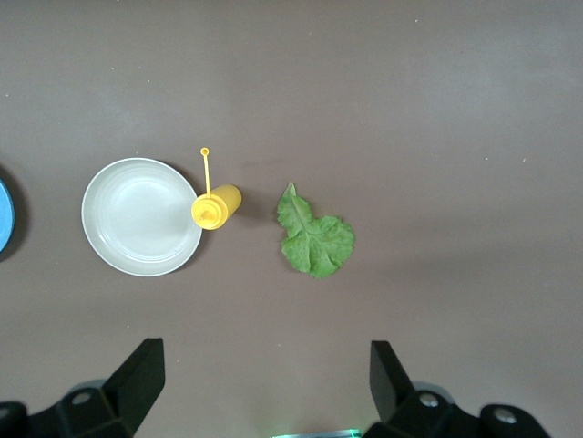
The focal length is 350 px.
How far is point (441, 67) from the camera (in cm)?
55.3
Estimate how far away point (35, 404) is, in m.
0.67
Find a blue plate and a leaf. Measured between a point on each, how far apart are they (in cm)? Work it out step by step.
Blue plate: at (6, 209), depth ≈ 57.5 cm
Leaf: at (319, 245), depth ≈ 60.3 cm
Difference across the image ≈ 52.0 cm
Depth difference = 60.3 - 57.5 = 2.8 cm
Total distance = √(difference across the image² + depth difference²) = √(52.0² + 2.8²) = 52.1 cm
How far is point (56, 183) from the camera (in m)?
0.58
